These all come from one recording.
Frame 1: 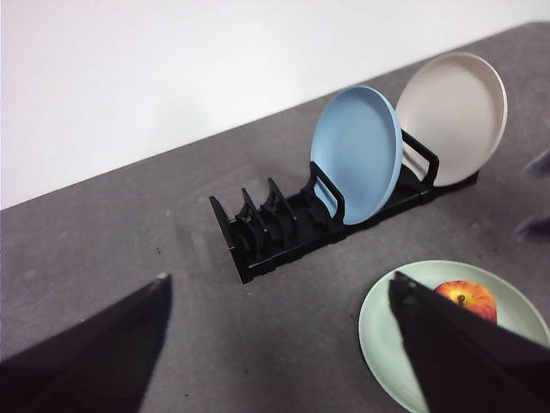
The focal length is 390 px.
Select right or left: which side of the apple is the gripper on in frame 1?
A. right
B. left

B.

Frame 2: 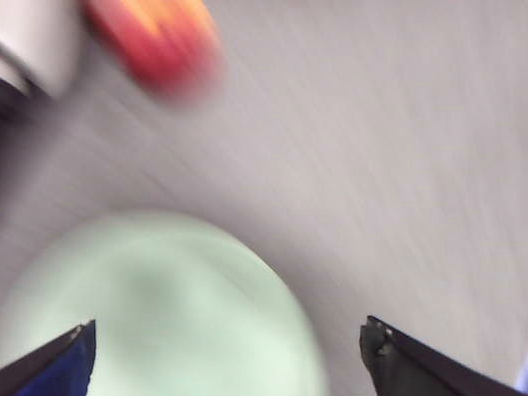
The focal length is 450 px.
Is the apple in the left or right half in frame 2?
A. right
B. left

B.

